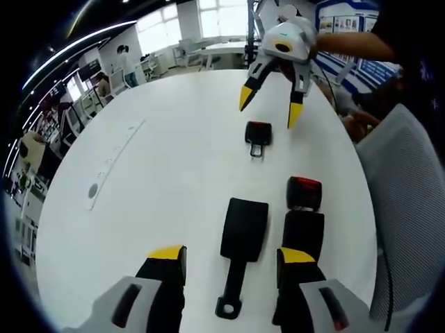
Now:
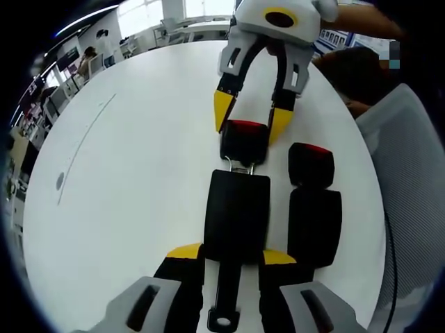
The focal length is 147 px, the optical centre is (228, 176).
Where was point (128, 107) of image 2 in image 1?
[159, 133]
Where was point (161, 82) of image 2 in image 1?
[187, 112]
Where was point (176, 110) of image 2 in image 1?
[202, 143]
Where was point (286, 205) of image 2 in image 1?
[282, 223]
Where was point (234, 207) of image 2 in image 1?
[243, 222]
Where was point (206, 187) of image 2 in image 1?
[224, 207]
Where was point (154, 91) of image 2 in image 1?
[181, 121]
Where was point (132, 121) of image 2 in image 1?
[164, 147]
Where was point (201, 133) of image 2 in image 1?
[222, 165]
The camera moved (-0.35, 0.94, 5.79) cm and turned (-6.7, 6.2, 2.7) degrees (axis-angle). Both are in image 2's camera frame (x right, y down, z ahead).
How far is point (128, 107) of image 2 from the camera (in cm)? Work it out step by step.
Same point in image 1: (159, 133)
Lens distortion: too large to triangulate
Depth ≈ 20.9 cm
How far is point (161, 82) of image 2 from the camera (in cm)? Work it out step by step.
Same point in image 1: (187, 112)
Lens distortion: too large to triangulate
Depth ≈ 24.1 cm
